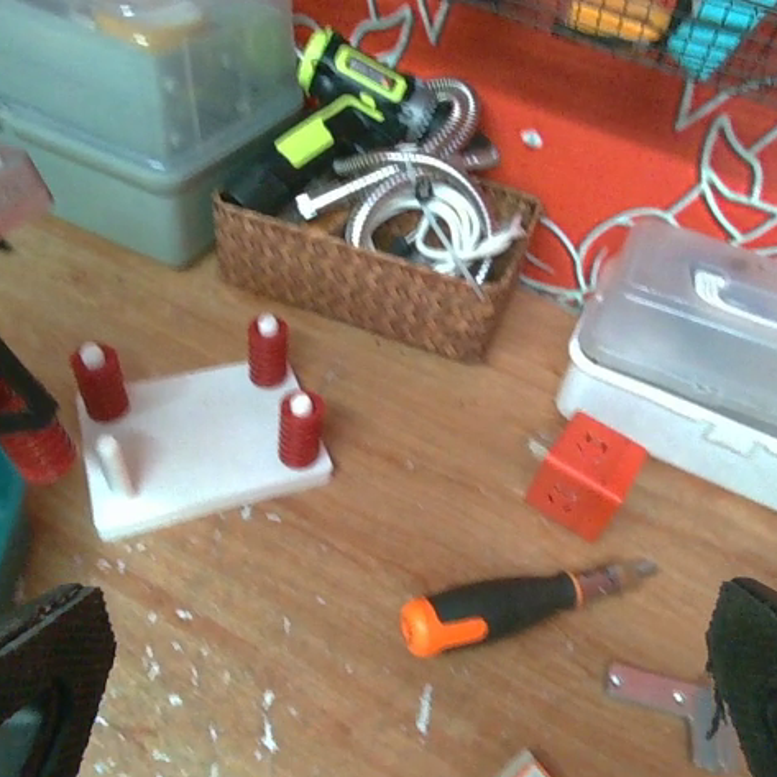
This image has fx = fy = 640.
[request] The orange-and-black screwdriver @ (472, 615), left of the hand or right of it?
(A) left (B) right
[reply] B
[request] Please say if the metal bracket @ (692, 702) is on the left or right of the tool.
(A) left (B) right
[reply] B
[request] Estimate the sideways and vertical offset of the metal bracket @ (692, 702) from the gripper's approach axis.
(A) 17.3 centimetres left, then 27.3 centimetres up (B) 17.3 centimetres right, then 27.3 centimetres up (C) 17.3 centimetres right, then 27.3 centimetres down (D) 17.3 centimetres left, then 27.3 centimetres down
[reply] C
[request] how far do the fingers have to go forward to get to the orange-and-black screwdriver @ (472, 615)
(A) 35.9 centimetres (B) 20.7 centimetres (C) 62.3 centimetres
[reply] B
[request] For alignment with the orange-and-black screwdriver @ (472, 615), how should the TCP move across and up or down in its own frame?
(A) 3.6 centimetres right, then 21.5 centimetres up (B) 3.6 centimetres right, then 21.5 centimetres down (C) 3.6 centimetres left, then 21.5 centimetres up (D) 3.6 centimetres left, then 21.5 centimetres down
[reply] B
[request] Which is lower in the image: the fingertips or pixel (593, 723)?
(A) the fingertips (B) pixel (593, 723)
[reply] B
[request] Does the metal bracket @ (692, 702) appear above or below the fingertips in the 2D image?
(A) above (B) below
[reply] B
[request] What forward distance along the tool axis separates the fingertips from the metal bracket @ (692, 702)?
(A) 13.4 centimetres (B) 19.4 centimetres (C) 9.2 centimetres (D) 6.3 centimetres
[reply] B
